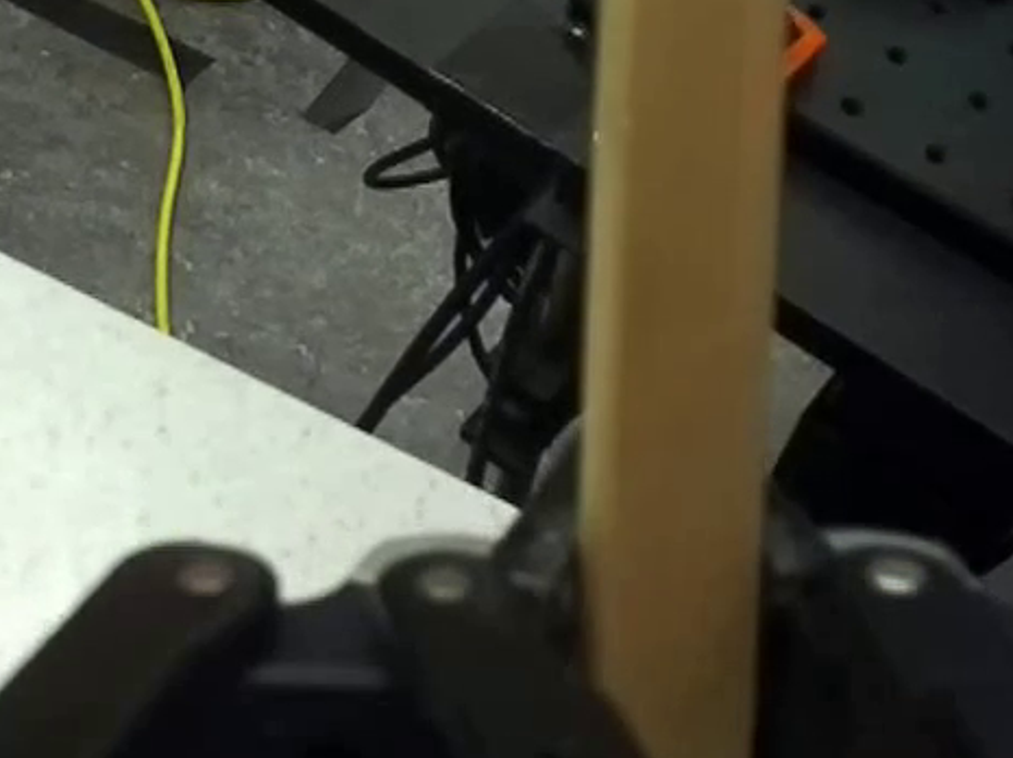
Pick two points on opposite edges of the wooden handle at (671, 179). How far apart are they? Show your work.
Physical span: about 1.6 cm
Opposite edges: (588, 176), (780, 185)
Span in pixels = sqrt((780 - 588)^2 + (185 - 176)^2) = 192 px
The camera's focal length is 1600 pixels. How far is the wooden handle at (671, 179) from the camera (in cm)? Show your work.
Depth = focal length * physical span / span in pixels = 1600 * 1.6 / 192 = 13.3 cm
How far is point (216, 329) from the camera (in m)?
1.33
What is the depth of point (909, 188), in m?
0.42
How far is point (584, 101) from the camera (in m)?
0.45
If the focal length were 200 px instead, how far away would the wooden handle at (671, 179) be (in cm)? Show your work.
Depth = focal length * physical span / span in pixels = 200 * 1.6 / 192 = 1.7 cm
